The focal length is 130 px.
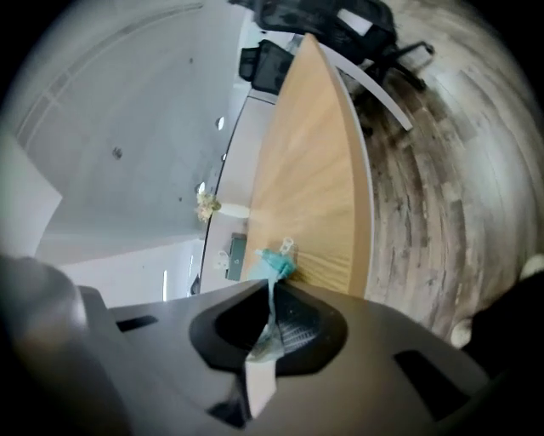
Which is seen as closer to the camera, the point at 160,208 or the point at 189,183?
the point at 160,208

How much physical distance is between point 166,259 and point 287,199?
5515mm

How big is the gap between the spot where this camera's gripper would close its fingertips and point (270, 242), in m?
0.148

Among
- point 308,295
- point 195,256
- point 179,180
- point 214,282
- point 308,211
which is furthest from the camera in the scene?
point 195,256

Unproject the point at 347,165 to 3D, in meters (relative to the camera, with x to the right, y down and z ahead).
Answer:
(0.064, -0.042, 0.096)

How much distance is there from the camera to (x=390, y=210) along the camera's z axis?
636mm

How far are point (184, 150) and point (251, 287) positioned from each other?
5010mm

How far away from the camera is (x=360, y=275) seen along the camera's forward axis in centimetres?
7.8

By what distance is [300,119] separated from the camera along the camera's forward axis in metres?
0.217

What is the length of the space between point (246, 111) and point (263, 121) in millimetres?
188

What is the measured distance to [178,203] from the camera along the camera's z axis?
4008 mm

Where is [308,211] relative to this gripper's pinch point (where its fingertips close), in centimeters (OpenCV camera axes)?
(5.0, -5.7, 3.9)

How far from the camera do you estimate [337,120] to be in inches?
4.29

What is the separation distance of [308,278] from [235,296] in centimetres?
8.5

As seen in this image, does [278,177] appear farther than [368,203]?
Yes

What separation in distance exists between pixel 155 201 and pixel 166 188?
57.3cm

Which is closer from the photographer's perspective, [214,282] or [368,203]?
[368,203]

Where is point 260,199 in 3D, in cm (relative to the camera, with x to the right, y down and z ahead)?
(-4.3, -5.9, 48.3)

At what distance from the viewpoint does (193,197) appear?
4.958 metres

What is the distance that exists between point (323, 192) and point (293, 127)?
214 millimetres

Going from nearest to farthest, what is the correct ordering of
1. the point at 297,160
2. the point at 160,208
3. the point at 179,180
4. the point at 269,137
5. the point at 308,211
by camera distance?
the point at 308,211 < the point at 297,160 < the point at 269,137 < the point at 160,208 < the point at 179,180

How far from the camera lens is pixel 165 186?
3.099 m

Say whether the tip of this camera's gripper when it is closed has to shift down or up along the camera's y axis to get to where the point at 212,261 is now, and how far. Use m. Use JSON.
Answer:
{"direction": "down", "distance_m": 0.237}

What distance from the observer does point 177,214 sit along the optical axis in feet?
13.055

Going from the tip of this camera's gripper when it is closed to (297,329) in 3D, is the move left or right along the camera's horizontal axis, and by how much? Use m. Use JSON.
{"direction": "right", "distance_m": 0.025}

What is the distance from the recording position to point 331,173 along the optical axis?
4.53 inches

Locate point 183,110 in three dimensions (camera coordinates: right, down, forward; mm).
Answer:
(-2637, -3121, 2699)
